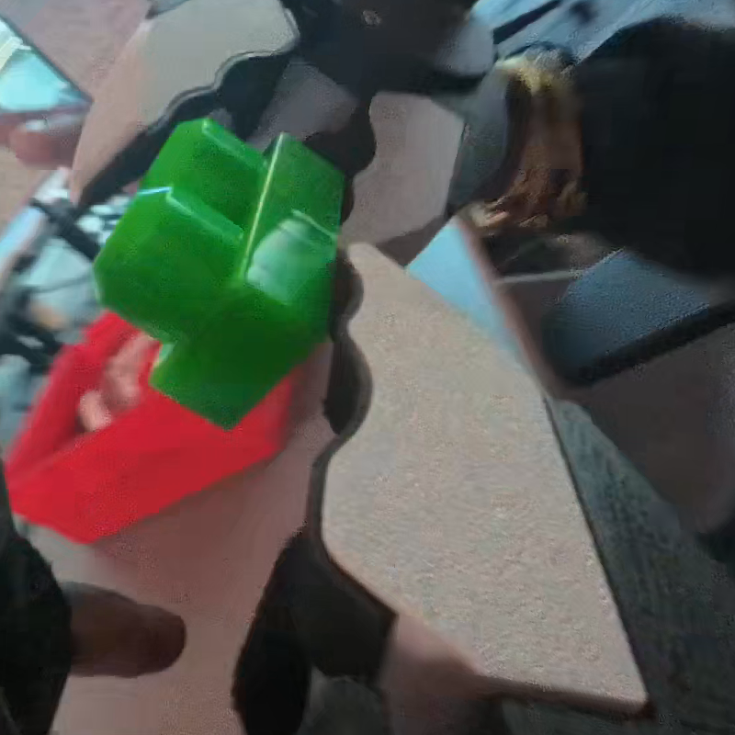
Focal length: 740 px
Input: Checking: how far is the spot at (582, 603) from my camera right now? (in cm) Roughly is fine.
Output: 8 centimetres
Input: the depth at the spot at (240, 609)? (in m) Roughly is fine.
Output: 0.46 metres
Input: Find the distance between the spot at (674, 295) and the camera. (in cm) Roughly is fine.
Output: 46 centimetres
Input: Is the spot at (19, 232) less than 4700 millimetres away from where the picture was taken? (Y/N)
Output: Y
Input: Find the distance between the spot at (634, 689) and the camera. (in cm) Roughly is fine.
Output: 7 centimetres
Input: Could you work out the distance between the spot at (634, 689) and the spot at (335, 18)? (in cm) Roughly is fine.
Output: 18 centimetres
